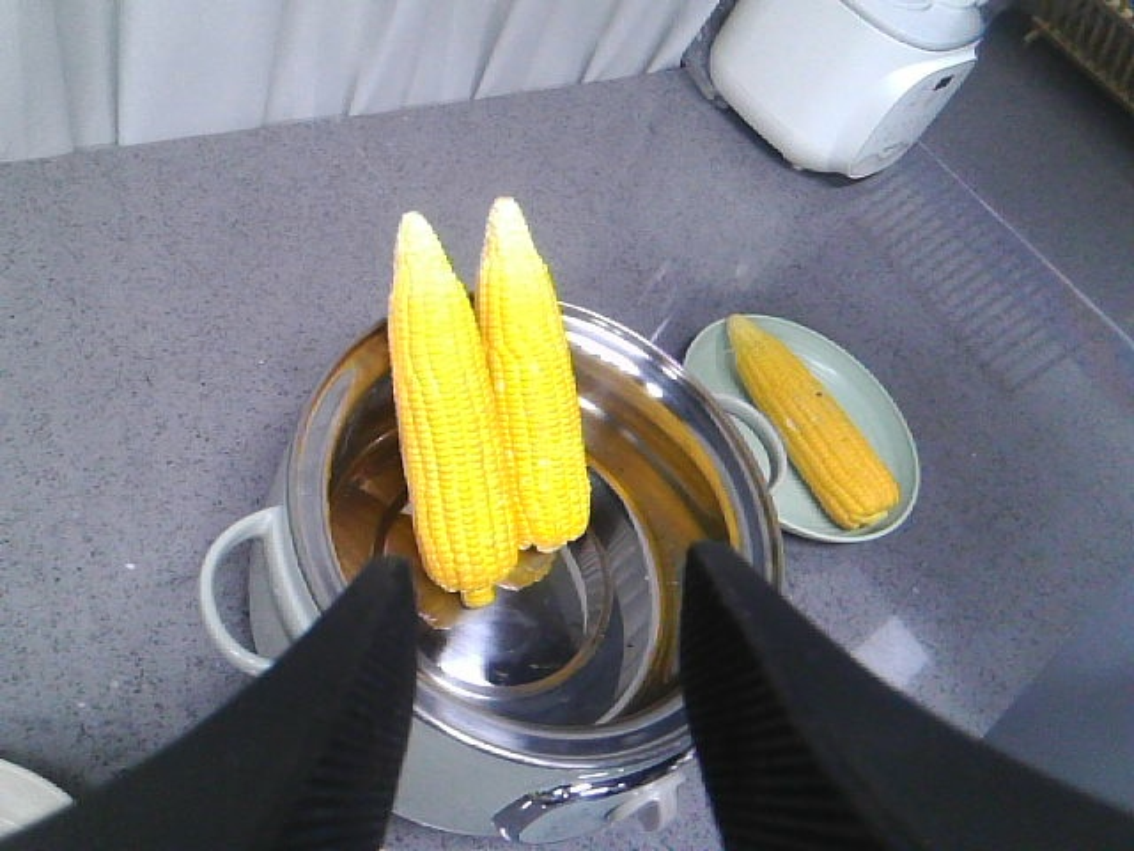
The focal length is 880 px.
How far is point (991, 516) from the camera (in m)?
0.716
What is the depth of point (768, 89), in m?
0.855
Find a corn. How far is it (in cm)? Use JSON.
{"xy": [853, 483], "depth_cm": 61.0}
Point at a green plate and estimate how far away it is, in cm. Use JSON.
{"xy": [847, 380], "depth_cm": 71.6}
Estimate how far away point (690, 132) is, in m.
0.910
